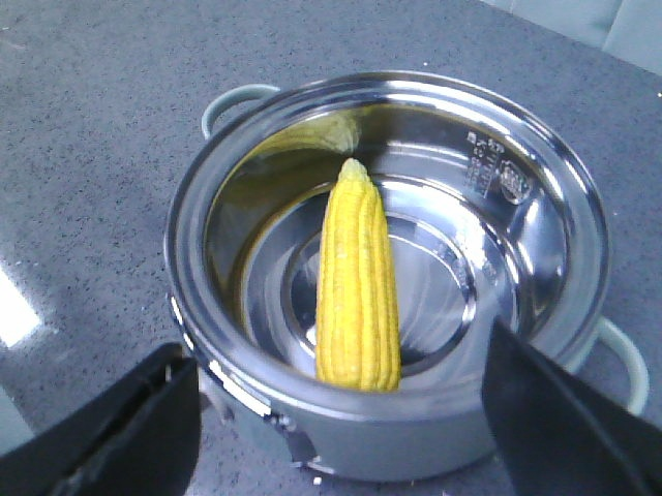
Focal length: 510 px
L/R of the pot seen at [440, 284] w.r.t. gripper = right
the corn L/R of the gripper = right
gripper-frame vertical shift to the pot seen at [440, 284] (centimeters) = down 8.7
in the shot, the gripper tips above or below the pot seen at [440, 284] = below
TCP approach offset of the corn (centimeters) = 17.4
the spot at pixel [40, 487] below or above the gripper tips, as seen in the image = below
